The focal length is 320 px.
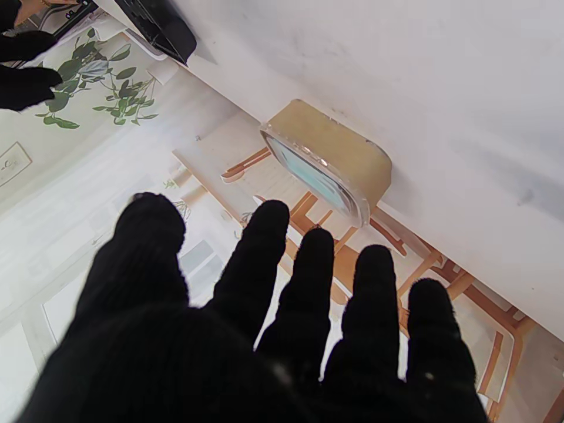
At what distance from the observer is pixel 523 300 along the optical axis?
0.35 m

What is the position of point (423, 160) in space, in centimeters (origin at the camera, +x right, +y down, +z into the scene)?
(12.2, -4.4, 27.6)

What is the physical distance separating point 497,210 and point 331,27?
0.19 meters

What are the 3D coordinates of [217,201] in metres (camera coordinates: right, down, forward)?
(-0.128, -0.020, 0.637)

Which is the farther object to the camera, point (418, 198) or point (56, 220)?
point (56, 220)

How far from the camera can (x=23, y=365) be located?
0.54m

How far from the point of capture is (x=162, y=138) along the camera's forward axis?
73.1cm

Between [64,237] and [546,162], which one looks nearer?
[546,162]

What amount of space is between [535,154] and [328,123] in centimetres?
18.8

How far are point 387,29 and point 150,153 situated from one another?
0.64 m

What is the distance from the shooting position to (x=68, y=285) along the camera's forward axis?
1.981ft

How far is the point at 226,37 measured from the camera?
0.36m

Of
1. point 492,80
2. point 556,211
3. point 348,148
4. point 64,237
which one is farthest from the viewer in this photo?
point 64,237

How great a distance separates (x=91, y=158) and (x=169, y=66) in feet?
1.00

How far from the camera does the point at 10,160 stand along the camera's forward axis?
791 millimetres

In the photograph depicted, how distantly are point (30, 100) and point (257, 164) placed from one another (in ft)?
1.38

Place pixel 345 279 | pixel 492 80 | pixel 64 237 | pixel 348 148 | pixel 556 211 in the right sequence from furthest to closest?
pixel 64 237
pixel 345 279
pixel 348 148
pixel 556 211
pixel 492 80

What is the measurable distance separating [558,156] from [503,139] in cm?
3.0

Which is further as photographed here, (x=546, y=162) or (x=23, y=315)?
(x=23, y=315)

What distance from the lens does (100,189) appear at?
700mm

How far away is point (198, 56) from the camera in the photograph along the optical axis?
19.25 inches

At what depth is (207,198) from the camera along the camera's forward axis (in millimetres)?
644

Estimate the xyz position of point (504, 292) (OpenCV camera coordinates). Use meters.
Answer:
(0.255, 0.092, 0.369)
